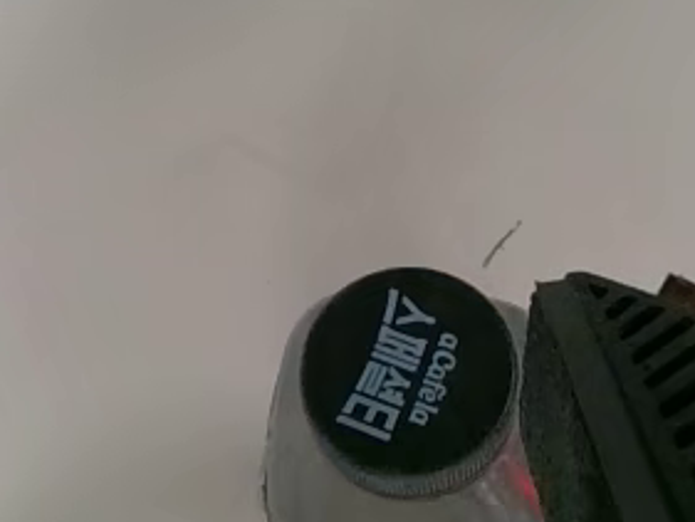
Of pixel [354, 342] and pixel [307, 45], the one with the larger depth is pixel [307, 45].
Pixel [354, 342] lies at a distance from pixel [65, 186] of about 10 in.
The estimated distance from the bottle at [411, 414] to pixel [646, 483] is 3 in.
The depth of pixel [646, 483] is 3 in.
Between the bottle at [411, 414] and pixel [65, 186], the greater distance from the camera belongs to pixel [65, 186].
